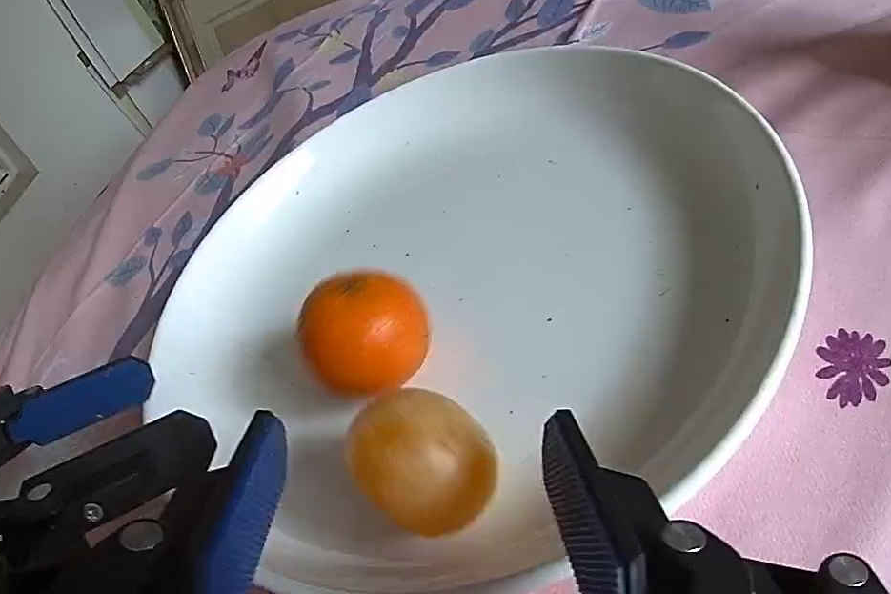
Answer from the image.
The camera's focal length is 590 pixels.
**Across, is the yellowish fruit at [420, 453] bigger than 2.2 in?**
Nope.

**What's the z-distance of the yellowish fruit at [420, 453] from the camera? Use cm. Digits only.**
14.3

